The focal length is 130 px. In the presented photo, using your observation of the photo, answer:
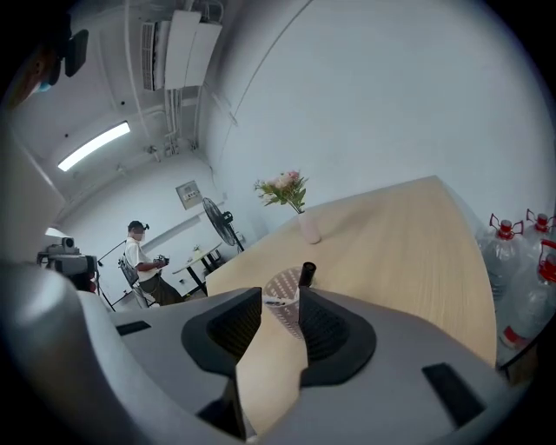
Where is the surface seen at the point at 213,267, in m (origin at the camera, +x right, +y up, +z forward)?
(-1.305, -0.890, 2.430)

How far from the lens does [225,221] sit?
1.841 m

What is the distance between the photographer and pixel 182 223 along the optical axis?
2602mm

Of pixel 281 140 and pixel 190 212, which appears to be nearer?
pixel 281 140

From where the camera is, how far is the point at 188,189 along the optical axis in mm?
2738

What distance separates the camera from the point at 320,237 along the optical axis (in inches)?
19.06

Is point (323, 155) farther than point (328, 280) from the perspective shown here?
Yes

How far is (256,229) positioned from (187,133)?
2.739 meters

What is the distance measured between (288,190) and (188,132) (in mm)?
3367

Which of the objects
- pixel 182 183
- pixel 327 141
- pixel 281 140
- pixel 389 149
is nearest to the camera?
pixel 389 149

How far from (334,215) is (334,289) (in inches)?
19.16

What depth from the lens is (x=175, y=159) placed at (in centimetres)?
257.6

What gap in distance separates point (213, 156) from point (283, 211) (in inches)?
84.75

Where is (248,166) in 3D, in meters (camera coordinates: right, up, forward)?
(-0.411, 0.786, 1.705)

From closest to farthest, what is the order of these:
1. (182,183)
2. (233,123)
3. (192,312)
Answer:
1. (192,312)
2. (233,123)
3. (182,183)

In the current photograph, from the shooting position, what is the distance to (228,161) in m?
2.077

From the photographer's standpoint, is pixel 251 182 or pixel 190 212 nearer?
pixel 251 182

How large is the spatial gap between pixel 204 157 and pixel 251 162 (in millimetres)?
2201

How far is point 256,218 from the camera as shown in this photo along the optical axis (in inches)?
91.47

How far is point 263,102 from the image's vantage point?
0.980 metres

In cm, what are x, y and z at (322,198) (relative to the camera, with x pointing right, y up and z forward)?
(38.4, 21.1, 107.8)

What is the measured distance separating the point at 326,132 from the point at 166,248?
340.4 cm

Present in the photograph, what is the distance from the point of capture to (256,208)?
2122 mm
